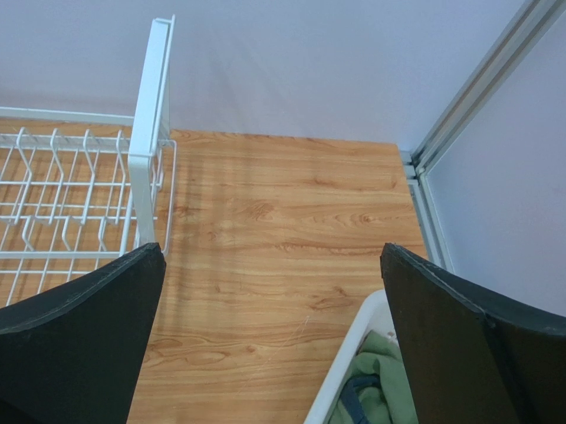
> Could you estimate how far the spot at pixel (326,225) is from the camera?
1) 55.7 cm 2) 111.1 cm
1
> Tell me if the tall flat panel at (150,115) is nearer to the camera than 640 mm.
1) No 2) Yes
2
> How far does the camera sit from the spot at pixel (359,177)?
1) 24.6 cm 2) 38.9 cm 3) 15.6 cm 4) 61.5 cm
4
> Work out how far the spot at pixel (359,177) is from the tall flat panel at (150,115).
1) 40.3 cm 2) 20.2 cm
1
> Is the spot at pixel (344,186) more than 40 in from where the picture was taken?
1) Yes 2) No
2
